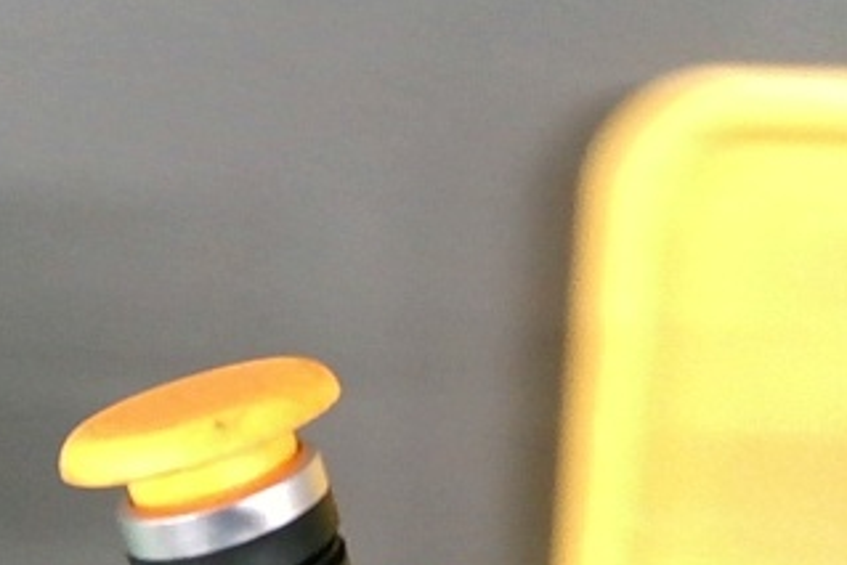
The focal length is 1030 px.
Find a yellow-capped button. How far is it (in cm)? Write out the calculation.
Position in the image: (200, 439)
Opposite edges: (72, 485), (337, 396)
Apparent size = √((337 − 72)² + (485 − 396)²) = 280 px
Actual size ≈ 3.9 cm
Distance from the camera = focal length × actual size ÷ apparent size = 1030 × 3.9 ÷ 280 = 14.3 cm
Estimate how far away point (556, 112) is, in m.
0.313
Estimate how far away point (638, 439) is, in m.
0.339
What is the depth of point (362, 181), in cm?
32.1
